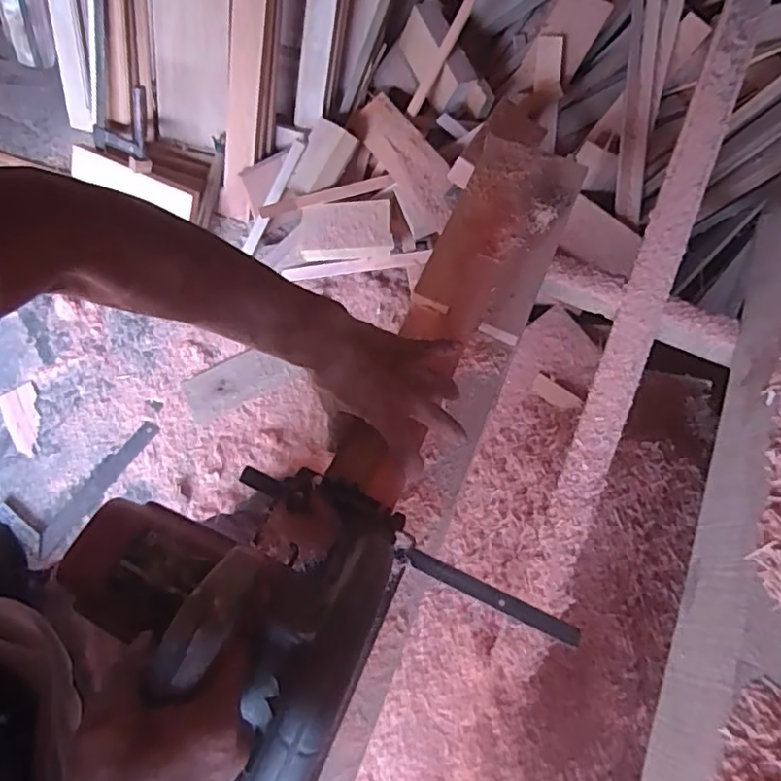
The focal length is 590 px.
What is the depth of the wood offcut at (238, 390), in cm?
137.8
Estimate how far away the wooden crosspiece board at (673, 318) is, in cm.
86.7
